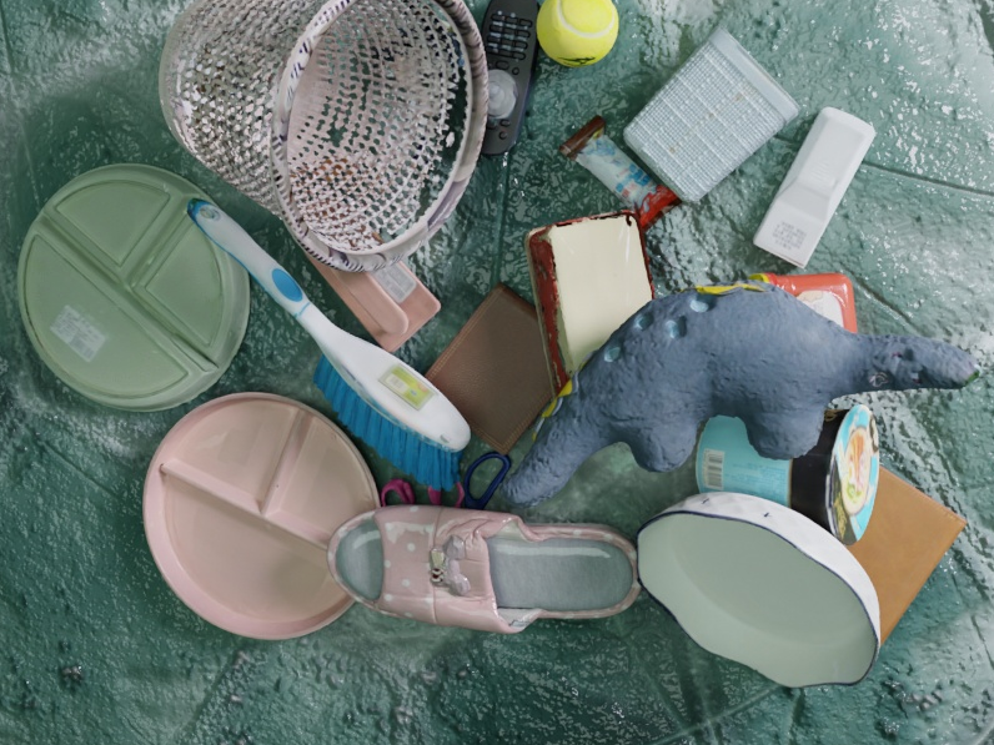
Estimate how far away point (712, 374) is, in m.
0.797
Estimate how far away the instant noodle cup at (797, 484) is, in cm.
91.1
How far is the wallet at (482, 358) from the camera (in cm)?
98.8
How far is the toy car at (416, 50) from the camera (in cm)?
96.6
